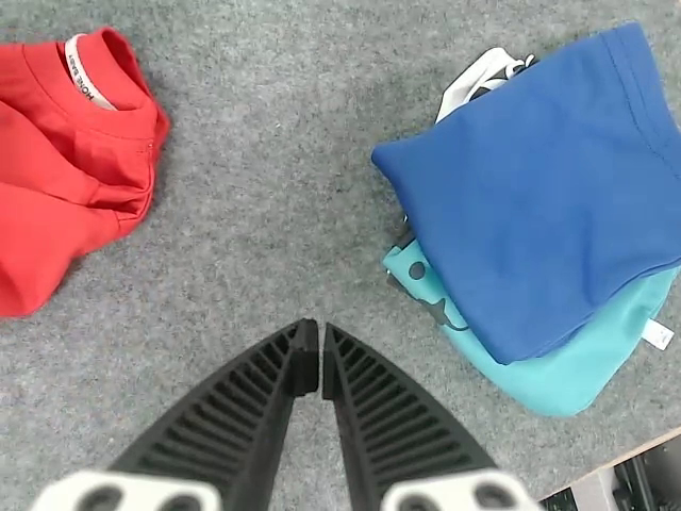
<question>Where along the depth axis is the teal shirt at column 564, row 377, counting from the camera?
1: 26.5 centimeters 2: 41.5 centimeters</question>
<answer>1: 26.5 centimeters</answer>
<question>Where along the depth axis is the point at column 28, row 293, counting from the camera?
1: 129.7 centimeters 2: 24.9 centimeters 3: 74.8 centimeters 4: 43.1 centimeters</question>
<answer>2: 24.9 centimeters</answer>
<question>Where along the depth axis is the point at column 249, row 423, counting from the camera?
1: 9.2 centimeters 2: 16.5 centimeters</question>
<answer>1: 9.2 centimeters</answer>
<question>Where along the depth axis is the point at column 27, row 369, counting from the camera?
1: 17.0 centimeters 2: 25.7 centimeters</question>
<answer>2: 25.7 centimeters</answer>
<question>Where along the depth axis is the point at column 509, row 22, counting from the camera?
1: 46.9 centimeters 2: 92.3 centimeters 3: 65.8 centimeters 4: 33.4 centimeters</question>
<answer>4: 33.4 centimeters</answer>
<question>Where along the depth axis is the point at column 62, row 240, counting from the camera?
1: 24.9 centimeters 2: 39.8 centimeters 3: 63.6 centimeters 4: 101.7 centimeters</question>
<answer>1: 24.9 centimeters</answer>
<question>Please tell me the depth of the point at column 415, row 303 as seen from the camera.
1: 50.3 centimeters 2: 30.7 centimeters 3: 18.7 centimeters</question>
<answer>2: 30.7 centimeters</answer>
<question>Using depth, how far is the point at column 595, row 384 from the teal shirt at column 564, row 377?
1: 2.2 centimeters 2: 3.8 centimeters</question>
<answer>1: 2.2 centimeters</answer>
